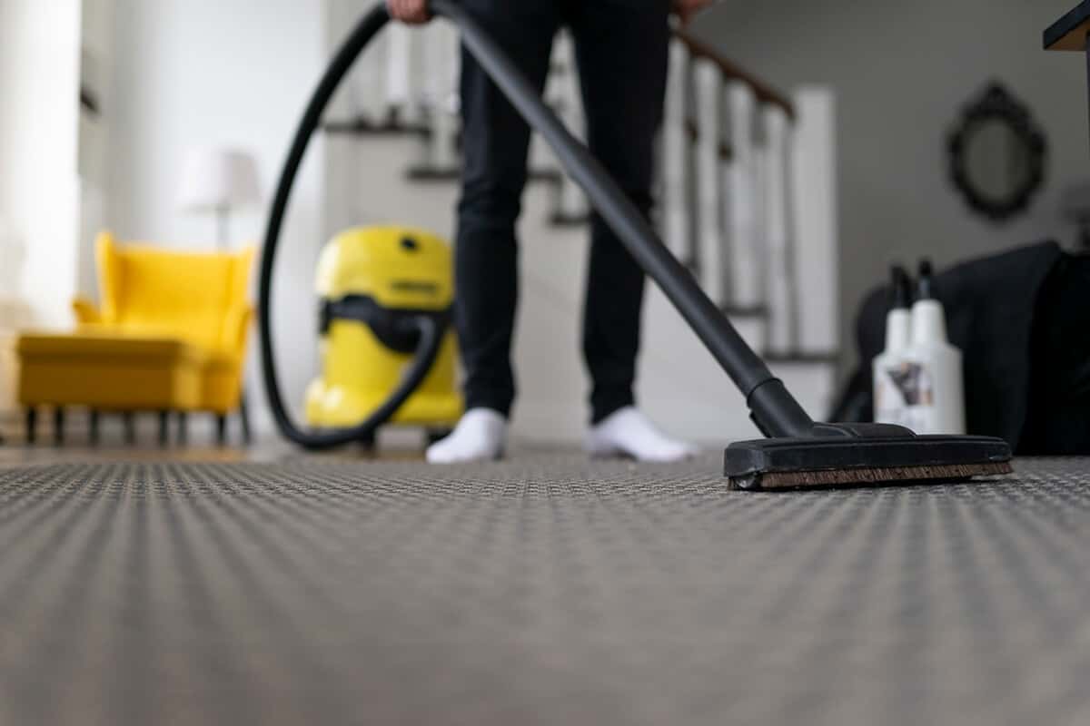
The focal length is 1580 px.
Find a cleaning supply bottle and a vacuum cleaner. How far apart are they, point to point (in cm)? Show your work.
Cleaning supply bottle: pixel (933, 367), depth ≈ 261.1 cm
Vacuum cleaner: pixel (382, 330), depth ≈ 408.2 cm
Difference across the image ≈ 106.7 cm
Depth difference = 408.2 − 261.1 = 147.1 cm
Total distance = √(difference across the image² + depth difference²) = √(106.7² + 147.1²) = 181.7 cm
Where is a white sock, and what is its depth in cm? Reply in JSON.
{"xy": [634, 438], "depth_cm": 269.5}
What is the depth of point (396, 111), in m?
5.10
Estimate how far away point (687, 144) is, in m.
5.26
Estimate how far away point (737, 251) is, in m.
5.11
